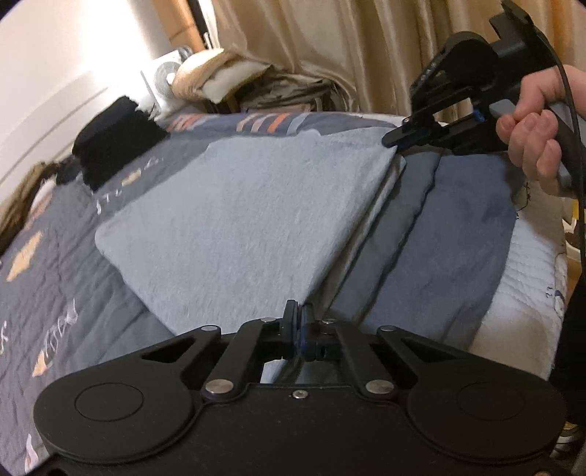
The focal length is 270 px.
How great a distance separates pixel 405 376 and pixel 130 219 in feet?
1.081

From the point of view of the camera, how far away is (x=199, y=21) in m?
1.201

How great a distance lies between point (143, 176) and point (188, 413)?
1.747 ft

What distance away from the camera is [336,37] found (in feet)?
2.884

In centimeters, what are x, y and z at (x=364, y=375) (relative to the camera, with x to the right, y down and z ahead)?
(1.7, 3.5, 6.4)

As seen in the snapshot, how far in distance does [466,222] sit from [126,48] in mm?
2091

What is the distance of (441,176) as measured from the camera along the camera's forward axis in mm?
228

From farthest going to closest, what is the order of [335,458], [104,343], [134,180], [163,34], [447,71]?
[163,34]
[134,180]
[104,343]
[447,71]
[335,458]

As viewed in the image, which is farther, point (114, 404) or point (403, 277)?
point (403, 277)

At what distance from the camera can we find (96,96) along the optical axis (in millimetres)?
1179

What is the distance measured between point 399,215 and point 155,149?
631 millimetres

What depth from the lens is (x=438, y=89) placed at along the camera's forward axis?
6.75 inches

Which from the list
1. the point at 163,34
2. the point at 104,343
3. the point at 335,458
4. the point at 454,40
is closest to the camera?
the point at 335,458

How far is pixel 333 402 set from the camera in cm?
5.5

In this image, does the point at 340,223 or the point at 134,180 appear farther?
the point at 134,180

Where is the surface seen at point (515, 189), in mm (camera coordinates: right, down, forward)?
(201, -49, 195)

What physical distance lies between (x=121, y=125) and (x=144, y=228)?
20.53 inches

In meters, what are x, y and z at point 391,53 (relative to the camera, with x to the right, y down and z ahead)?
(0.307, -0.637, 0.730)

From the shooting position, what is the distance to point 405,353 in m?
0.075

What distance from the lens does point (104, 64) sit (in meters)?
1.138

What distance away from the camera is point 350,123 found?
1.105ft

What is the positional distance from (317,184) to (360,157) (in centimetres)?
5.0

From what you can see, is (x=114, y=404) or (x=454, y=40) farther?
(x=454, y=40)
